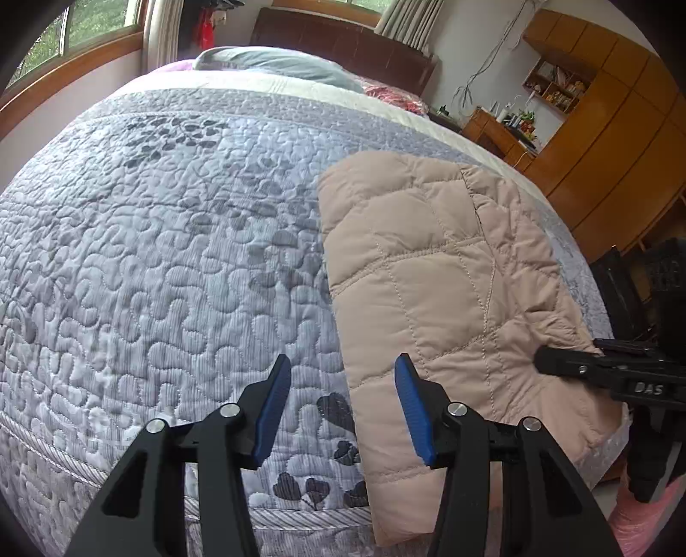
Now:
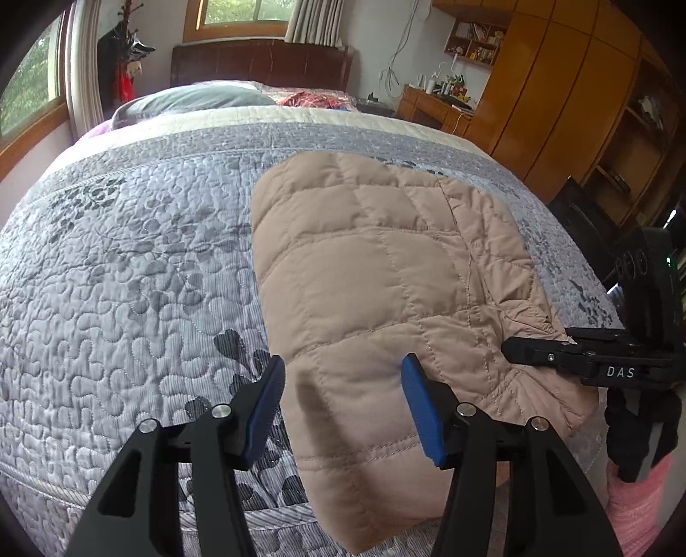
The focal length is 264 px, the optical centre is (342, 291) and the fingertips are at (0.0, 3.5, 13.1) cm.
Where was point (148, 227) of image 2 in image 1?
[267, 188]
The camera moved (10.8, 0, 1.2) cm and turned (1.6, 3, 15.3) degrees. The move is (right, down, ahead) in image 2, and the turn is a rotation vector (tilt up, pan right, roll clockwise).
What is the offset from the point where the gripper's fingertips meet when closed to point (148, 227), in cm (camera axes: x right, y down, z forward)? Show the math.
Match in image 1: (267, 188)
Lens distortion: too large to triangulate
Depth by eye ≈ 23.7 cm
Right of the camera ≈ -22.3 cm
Down from the camera ≈ -7.4 cm
Offset = (right, down, depth) - fingertips = (-22.3, -7.4, 23.7) - (0.0, 3.5, 13.1) = (-22.3, -10.9, 10.6) cm
Would closing now pinch that exact spot? no
